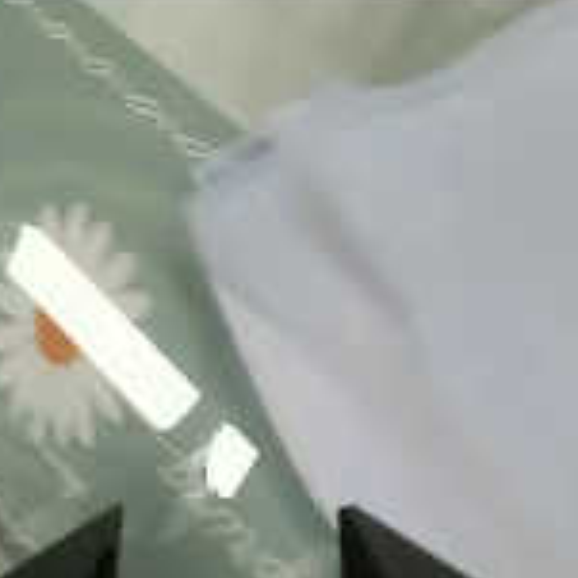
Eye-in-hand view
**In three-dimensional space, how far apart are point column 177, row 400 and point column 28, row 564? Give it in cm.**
26.0

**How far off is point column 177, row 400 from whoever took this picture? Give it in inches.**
16.2

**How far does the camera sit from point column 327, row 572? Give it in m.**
0.367

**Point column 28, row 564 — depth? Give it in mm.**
151

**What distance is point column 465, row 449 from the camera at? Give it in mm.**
338

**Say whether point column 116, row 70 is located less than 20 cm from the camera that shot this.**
No.

